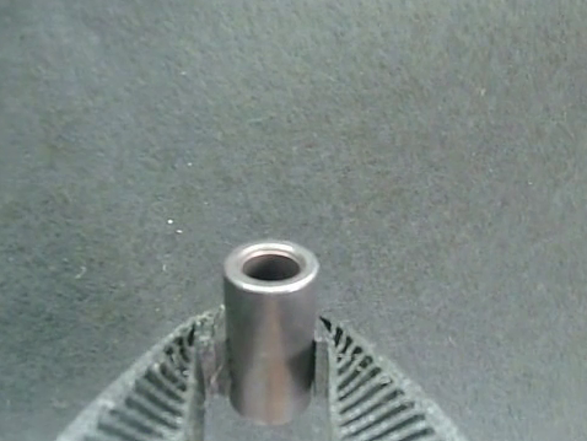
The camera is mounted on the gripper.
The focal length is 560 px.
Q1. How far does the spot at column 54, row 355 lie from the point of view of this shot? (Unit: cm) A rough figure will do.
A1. 15 cm

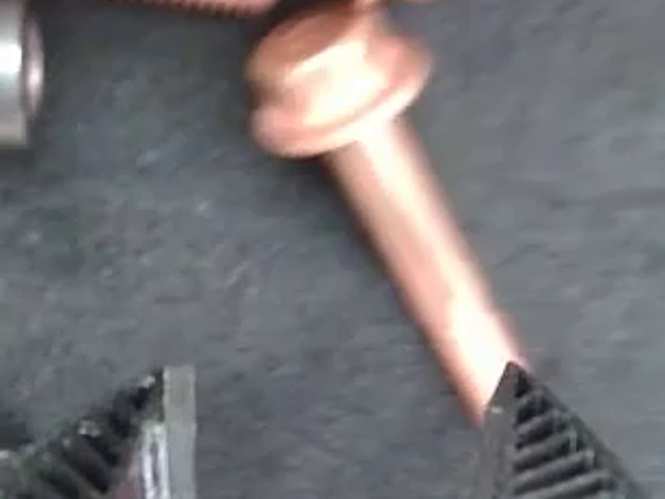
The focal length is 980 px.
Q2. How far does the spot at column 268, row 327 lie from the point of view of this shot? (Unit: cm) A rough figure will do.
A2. 14 cm

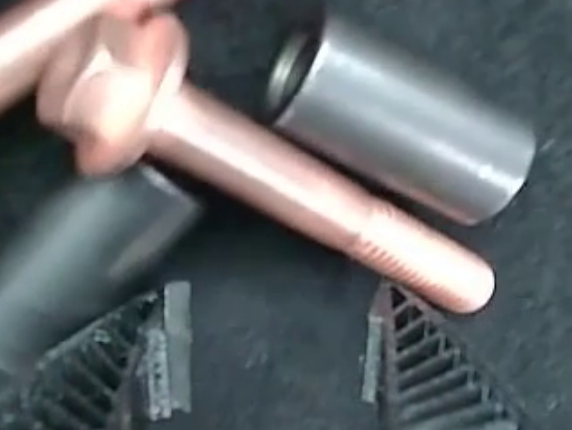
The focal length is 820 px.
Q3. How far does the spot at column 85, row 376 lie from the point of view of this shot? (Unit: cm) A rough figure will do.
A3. 10 cm

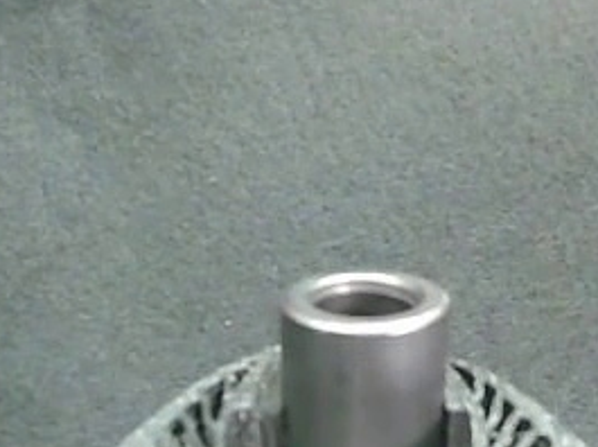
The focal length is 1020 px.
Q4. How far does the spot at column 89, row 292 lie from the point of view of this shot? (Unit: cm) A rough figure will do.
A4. 19 cm

